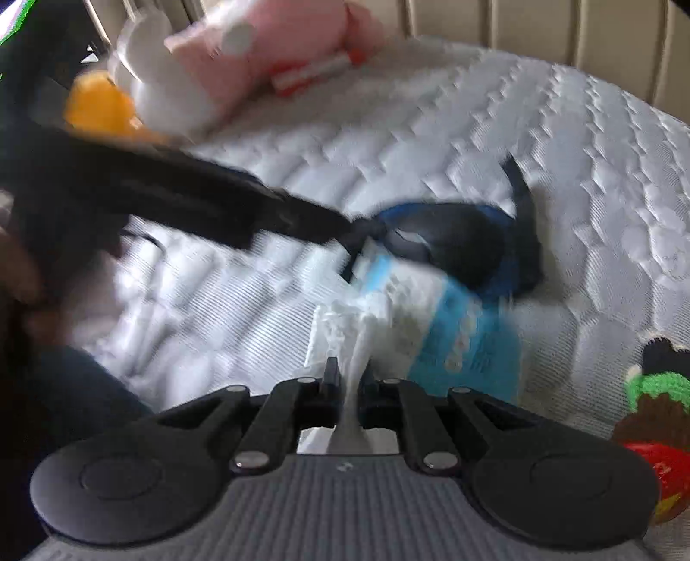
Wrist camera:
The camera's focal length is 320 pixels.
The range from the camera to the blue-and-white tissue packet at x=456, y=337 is one hundred fifty-four millimetres.
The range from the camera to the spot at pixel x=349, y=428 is one hundred two millimetres.
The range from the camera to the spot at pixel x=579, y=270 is one hundred ninety-nine millimetres.
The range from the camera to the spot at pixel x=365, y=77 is four hundred twenty-five millimetres.
